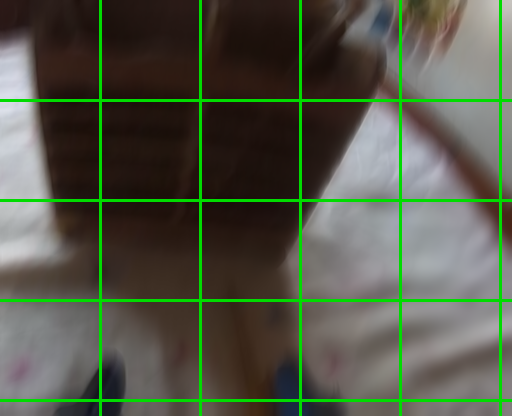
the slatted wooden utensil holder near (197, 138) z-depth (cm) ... 16
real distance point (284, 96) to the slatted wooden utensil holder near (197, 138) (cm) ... 4
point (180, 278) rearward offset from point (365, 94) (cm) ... 4
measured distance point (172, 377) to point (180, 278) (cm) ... 6
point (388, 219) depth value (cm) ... 30
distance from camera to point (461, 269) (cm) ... 29
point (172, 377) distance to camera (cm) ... 15
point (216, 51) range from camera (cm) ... 13
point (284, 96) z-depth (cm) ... 15
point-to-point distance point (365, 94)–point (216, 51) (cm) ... 7
